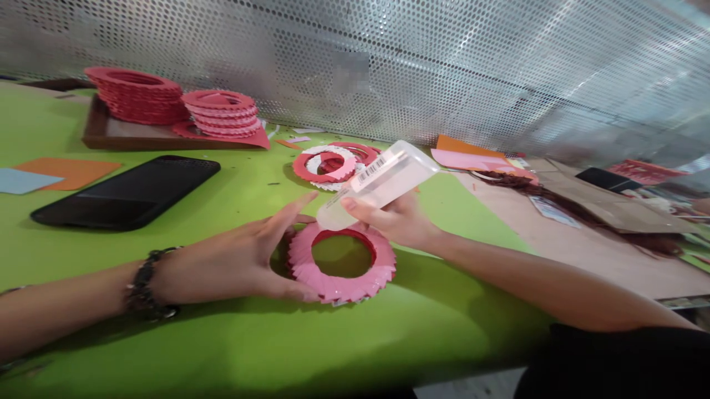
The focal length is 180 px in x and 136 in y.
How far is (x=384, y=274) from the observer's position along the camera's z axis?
0.163m

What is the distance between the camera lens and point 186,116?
0.362 m

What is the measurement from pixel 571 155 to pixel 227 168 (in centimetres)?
182.5

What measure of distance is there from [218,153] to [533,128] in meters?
1.501

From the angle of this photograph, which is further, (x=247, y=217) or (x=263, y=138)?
(x=263, y=138)

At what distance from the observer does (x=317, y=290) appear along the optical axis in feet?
0.456

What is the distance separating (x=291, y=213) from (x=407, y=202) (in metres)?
0.106

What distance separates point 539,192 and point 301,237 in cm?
66.7

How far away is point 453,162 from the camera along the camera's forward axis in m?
0.554

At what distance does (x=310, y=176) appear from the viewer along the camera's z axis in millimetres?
301

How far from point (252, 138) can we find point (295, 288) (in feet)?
1.261

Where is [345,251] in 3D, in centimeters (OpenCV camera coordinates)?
(-0.4, 7.9, 19.9)

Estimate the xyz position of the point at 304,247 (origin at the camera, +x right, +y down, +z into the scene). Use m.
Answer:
(-0.044, 0.064, 0.172)

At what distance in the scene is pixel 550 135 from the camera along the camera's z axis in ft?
3.366

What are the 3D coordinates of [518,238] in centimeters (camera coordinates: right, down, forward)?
(28.7, 9.0, 29.8)

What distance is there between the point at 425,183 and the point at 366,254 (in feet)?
0.931

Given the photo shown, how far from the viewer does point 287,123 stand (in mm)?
549

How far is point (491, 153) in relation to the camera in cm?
67.2

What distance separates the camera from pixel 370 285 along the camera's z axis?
151mm
